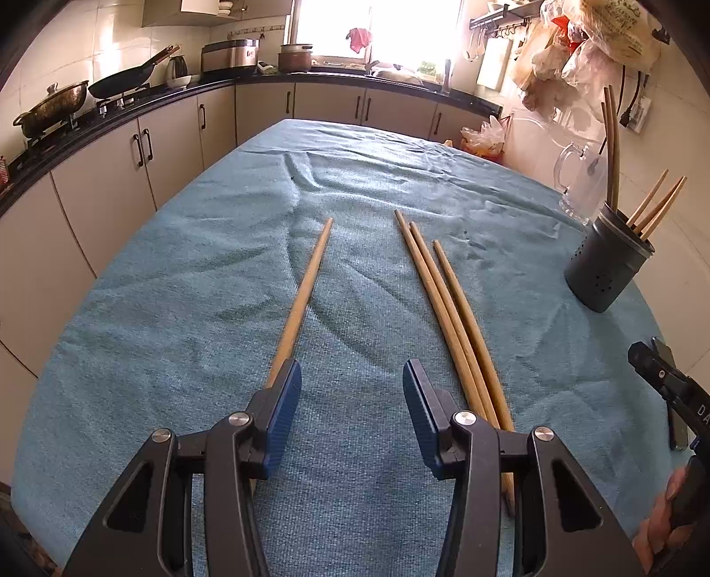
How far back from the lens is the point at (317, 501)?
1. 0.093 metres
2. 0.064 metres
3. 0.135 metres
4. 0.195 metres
1
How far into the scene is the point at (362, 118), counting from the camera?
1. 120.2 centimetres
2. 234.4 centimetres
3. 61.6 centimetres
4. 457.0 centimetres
1
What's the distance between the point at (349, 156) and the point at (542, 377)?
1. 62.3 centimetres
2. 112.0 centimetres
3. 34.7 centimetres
3
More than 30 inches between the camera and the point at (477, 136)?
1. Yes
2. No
1
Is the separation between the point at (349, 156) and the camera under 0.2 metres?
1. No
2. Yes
1
